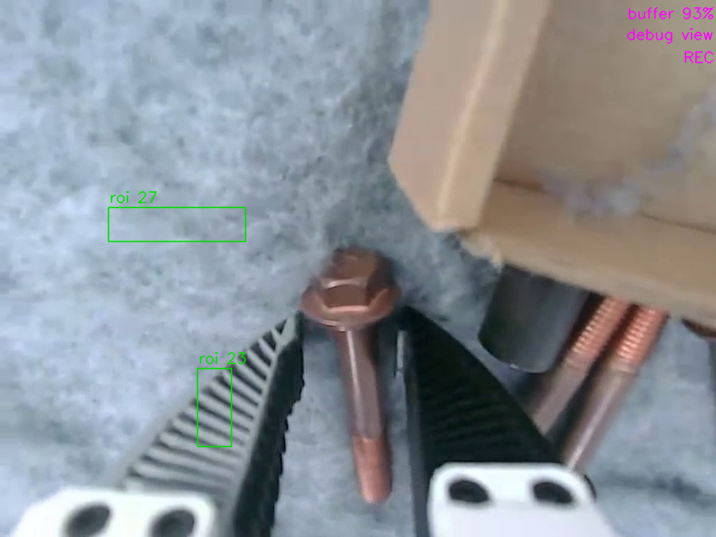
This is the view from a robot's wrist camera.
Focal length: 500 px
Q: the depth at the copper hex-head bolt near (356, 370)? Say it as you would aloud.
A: Twelve centimetres.
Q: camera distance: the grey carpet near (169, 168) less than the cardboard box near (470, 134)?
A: No.
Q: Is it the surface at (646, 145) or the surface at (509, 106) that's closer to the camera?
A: The surface at (509, 106).
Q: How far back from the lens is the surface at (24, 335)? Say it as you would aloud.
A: Twelve centimetres.
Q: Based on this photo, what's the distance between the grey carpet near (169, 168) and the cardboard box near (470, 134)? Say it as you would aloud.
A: Seven centimetres.
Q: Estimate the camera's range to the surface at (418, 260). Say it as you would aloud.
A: Twelve centimetres.
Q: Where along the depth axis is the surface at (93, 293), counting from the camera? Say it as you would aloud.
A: Twelve centimetres.
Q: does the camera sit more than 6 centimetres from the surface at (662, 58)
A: Yes.
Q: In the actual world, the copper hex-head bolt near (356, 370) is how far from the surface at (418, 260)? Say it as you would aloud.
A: Three centimetres.
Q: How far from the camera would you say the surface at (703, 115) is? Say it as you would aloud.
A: Ten centimetres.
